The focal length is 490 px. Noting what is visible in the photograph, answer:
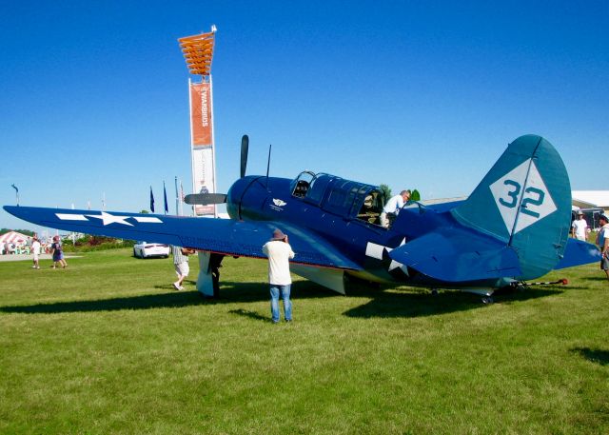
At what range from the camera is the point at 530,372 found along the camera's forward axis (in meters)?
4.70

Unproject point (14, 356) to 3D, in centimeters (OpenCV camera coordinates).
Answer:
(-361, 173, 607)

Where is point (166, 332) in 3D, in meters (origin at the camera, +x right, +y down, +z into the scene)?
(-2.02, 1.68, 7.10)

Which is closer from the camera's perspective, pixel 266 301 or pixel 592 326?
pixel 592 326

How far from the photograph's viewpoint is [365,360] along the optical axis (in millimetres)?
5309

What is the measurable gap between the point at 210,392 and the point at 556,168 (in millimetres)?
5937

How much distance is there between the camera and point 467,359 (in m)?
5.19

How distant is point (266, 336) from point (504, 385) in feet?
10.5

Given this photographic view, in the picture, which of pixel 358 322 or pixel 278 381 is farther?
pixel 358 322

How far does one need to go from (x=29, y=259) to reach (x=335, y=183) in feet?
108

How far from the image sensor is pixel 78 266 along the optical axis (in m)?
24.8

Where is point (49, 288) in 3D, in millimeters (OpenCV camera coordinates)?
(-7437, 2077, 14172)

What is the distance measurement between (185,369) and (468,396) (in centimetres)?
289

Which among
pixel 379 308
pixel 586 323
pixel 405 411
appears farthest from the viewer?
pixel 379 308

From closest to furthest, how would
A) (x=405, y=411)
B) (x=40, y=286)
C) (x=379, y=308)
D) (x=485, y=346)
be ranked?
(x=405, y=411)
(x=485, y=346)
(x=379, y=308)
(x=40, y=286)

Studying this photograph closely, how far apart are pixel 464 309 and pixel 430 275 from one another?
65.8 inches

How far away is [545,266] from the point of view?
24.3ft

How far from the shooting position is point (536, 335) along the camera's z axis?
19.9ft

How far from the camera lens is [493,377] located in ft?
15.1

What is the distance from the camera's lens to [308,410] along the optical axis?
13.1ft

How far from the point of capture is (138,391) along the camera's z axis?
4590mm

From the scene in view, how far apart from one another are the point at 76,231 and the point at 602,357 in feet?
27.2

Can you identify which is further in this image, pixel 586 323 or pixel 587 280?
pixel 587 280
